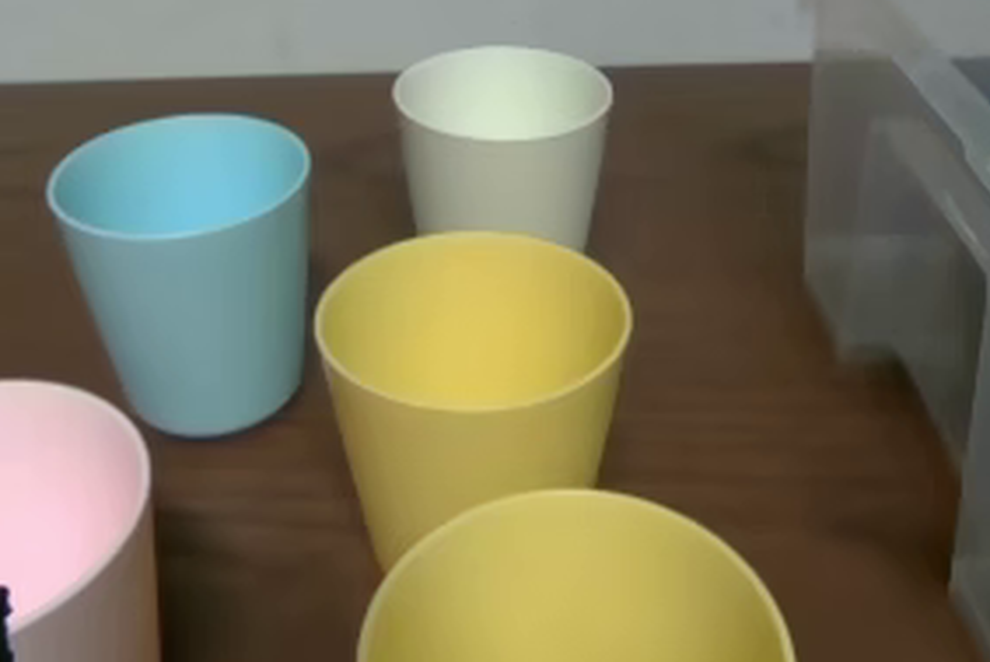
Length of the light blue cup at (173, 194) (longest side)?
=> 9.9 cm.
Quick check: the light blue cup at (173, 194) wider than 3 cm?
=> yes
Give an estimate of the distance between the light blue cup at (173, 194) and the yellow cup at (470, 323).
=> They're about 11.4 cm apart.
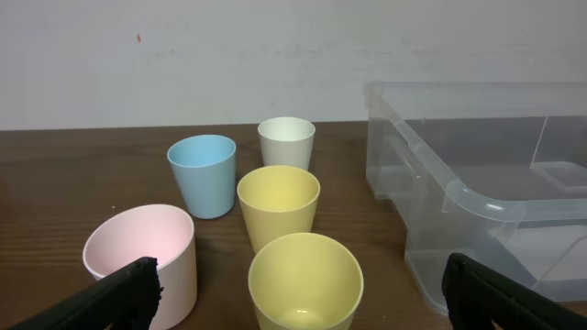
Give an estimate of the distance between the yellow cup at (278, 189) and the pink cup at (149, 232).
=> They're about 12.8 cm apart.
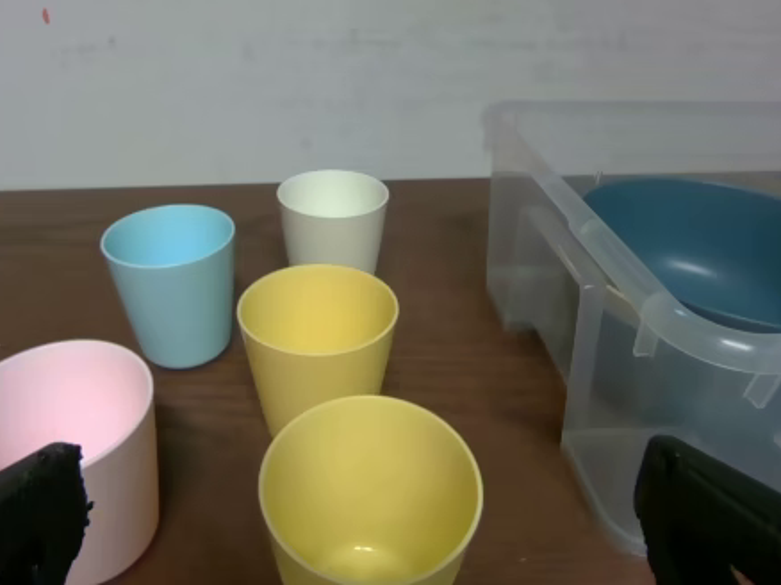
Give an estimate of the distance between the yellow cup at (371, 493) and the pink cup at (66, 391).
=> They're about 14.3 cm apart.
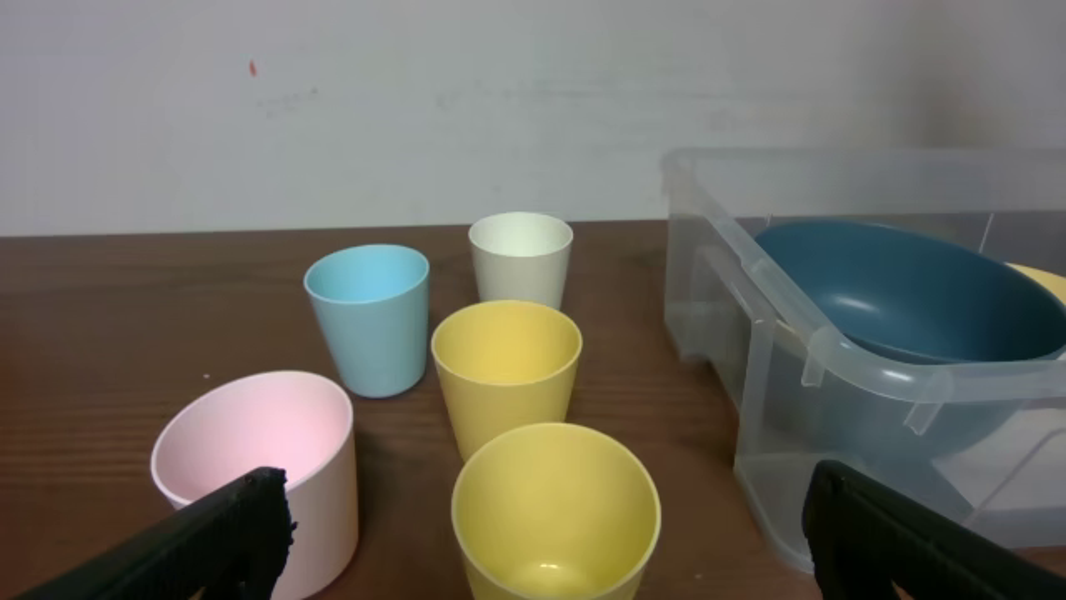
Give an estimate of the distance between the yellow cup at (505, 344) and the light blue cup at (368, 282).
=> They're about 11.2 cm apart.
